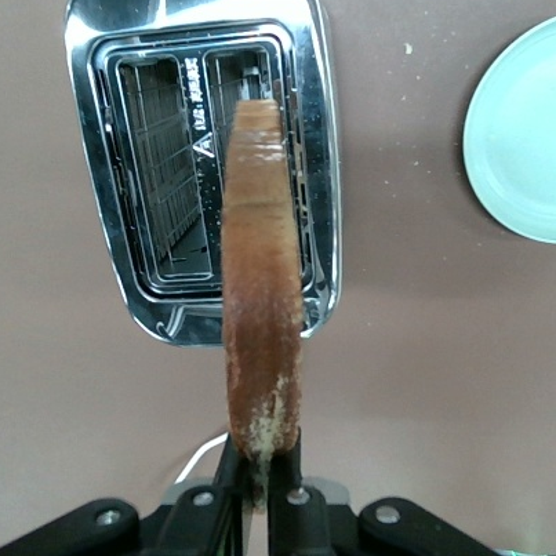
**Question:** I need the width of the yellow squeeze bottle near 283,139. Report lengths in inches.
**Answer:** No yellow squeeze bottle in view.

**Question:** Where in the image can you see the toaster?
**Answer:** 306,82

